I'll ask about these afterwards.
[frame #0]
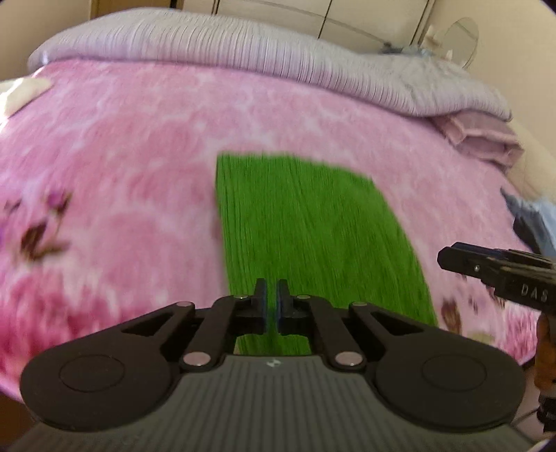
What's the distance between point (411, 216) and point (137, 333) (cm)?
42.7
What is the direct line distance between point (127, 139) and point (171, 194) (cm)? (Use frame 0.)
15.4
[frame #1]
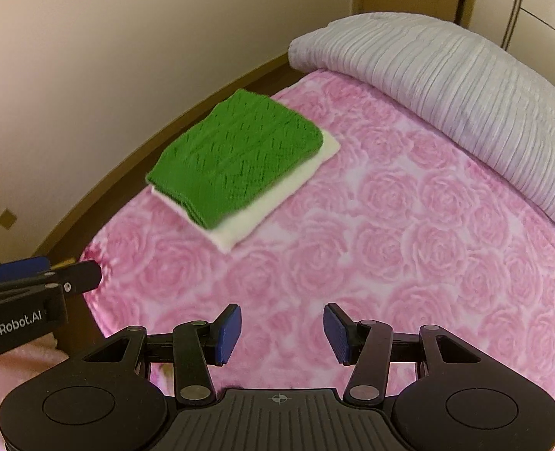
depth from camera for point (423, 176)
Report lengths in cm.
55.7
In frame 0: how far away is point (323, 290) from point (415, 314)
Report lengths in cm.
9.2
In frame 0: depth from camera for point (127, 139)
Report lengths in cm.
34.4
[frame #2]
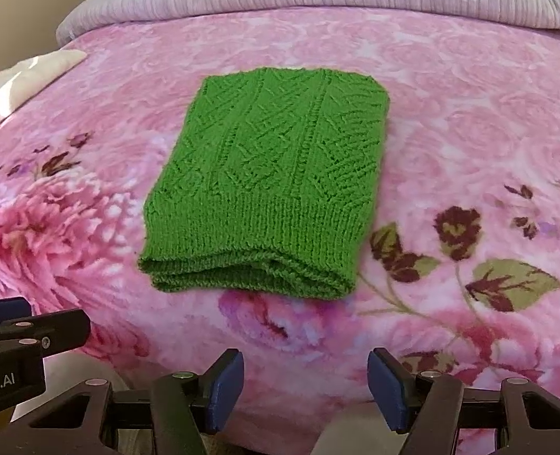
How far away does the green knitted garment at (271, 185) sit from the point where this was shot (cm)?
29.9
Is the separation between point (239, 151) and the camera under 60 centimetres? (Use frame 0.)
yep
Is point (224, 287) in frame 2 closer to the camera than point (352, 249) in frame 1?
yep
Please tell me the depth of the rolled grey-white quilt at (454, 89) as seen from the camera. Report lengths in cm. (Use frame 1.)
54.0
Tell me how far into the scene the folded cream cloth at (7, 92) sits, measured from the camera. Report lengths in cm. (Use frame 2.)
66.4
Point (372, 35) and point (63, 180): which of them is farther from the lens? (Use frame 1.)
point (63, 180)
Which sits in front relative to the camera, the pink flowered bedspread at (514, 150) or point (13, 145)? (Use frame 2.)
pink flowered bedspread at (514, 150)
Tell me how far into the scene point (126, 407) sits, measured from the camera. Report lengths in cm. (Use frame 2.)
7.8
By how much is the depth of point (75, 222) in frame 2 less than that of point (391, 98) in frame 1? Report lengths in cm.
30.0
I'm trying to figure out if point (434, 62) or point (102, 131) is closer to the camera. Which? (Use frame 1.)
point (434, 62)
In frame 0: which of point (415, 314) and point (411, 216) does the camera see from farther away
point (411, 216)
